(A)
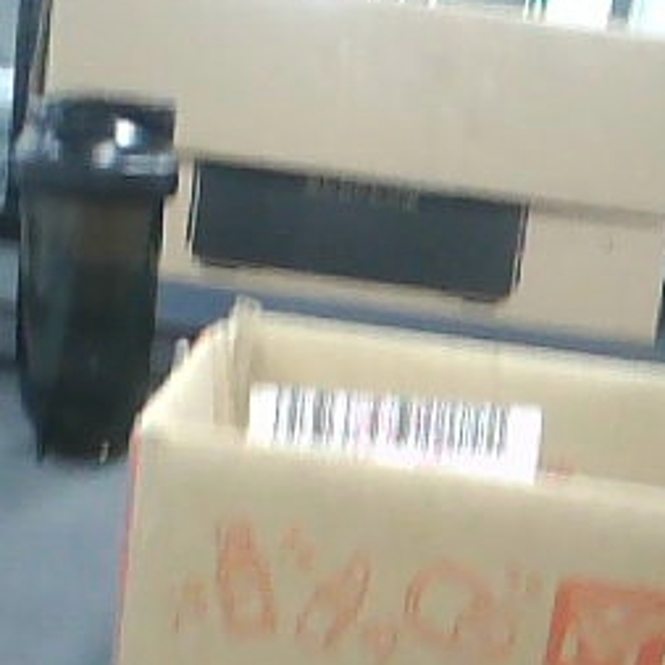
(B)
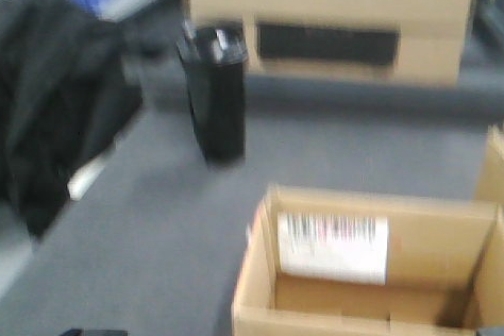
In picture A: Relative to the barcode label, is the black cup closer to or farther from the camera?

Farther

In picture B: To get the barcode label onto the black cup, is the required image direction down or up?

Up

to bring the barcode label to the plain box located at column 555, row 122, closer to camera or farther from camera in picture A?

Farther

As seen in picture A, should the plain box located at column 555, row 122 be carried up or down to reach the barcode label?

Down

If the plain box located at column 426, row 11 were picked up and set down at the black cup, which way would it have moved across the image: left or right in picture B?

Left

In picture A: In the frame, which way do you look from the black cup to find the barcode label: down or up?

Down

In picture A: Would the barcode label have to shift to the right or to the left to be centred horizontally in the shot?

Left

